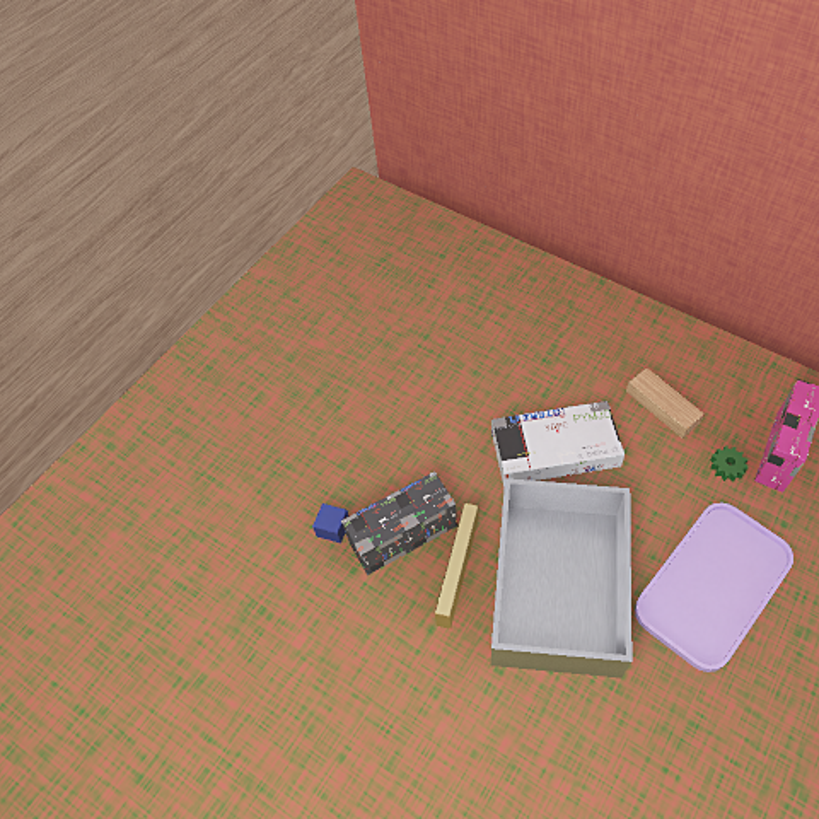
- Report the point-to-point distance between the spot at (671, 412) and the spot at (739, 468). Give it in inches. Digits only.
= 3.8
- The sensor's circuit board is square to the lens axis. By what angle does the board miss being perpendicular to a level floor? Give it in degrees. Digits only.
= 58
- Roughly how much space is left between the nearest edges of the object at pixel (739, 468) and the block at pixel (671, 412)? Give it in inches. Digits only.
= 1.5
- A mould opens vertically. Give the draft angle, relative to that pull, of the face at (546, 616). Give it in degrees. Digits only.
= 90
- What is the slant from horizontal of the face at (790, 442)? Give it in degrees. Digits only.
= 1
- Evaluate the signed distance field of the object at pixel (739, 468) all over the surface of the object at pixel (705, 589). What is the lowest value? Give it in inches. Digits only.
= 1.3
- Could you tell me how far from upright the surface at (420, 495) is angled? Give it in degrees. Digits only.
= 90
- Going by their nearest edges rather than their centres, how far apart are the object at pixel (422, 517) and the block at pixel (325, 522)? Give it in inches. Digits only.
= 0.3
